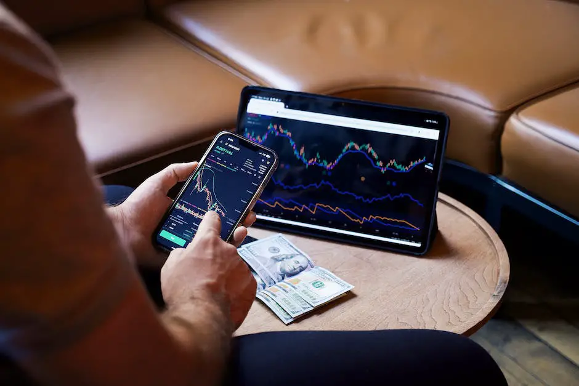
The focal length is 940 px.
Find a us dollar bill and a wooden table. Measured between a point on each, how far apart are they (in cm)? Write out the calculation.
Us dollar bill: pixel (276, 258), depth ≈ 110.2 cm
Wooden table: pixel (406, 281), depth ≈ 108.0 cm
Offset in the image plane ≈ 15.2 cm
Depth offset = 110.2 - 108.0 = 2.2 cm
Total distance = sqrt(offset in the image plane^2 + depth offset^2) = sqrt(15.2^2 + 2.2^2) = 15.4 cm
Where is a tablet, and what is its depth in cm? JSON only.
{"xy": [348, 167], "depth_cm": 114.8}
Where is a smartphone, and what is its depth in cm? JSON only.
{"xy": [218, 190], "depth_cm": 107.5}
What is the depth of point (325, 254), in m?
1.12
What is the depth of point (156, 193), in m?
1.07
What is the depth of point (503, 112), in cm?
134.1
